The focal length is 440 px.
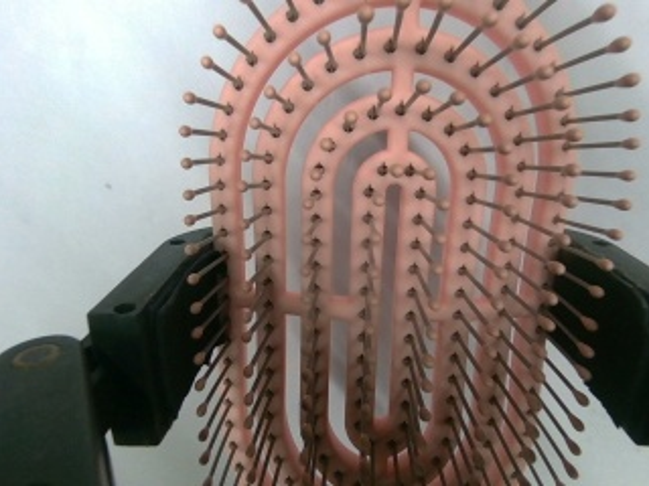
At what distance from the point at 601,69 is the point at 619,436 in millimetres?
118

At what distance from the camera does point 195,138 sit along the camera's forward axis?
13.2 cm

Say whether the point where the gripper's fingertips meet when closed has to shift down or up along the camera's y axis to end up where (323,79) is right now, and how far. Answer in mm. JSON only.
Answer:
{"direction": "up", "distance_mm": 33}

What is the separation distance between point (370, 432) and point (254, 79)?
6.9cm

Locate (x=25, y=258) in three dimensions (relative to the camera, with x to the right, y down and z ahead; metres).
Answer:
(-0.095, 0.005, 0.144)

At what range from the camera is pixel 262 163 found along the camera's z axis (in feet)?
0.257

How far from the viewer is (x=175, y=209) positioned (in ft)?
0.450

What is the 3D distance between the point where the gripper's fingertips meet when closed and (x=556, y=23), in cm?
8.4

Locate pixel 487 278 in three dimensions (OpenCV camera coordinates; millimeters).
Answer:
(29, 6, 77)

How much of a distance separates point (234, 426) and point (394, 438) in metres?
0.031

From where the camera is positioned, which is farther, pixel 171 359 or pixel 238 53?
pixel 238 53

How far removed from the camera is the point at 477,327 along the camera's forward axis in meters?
0.080

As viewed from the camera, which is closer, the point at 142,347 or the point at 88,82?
the point at 142,347

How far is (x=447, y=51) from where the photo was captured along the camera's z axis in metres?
0.068

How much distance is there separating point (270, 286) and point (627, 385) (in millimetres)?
61

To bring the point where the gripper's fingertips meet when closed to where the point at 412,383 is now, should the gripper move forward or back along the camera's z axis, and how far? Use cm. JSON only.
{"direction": "back", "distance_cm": 2.8}

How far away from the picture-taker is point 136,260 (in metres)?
0.141

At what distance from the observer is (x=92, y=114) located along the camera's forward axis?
13.3 centimetres

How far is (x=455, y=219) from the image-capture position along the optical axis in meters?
0.077

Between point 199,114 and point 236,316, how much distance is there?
2.90 inches

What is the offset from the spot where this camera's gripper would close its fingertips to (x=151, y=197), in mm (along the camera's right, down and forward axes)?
(-67, -20, 25)

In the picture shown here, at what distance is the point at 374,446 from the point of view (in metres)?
0.088

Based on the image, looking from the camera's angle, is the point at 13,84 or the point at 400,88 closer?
the point at 400,88

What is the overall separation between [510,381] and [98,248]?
124mm

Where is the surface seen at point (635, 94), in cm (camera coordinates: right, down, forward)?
(8.9, -4.2, 12.0)
